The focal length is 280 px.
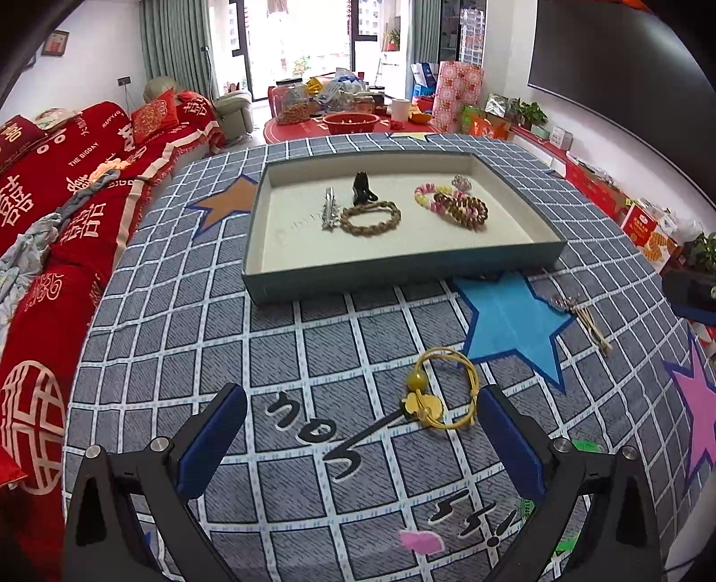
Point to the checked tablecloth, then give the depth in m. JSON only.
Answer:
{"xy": [188, 314], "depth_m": 0.199}

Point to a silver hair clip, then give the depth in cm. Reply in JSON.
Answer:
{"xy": [330, 208], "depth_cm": 26.8}

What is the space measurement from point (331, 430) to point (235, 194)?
1.052 feet

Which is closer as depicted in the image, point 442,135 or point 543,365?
point 543,365

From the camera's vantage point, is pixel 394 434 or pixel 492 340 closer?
pixel 394 434

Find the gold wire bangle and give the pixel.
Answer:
(441,394)

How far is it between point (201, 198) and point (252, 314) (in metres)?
0.249

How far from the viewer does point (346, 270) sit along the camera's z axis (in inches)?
7.37

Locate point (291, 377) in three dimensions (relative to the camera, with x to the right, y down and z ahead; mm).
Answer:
(-44, 45, 169)

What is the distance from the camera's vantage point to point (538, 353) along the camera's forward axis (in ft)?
0.577

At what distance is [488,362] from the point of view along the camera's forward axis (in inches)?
6.83

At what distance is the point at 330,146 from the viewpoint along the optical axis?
0.433 meters

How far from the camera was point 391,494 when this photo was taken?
0.406 ft

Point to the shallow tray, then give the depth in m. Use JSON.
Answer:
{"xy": [405, 273], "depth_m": 0.203}

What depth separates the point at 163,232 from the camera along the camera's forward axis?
281mm

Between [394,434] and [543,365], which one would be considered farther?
[543,365]

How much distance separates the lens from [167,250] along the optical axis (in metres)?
0.259

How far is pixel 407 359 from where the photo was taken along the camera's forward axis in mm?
176

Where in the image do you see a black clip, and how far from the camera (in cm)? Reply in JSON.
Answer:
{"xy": [364, 187], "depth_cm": 27.0}

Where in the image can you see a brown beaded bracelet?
[370, 218]

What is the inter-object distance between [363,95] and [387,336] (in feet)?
4.397

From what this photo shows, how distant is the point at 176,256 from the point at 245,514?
0.258m

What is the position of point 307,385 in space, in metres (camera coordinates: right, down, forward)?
(-0.034, 0.049, 0.165)
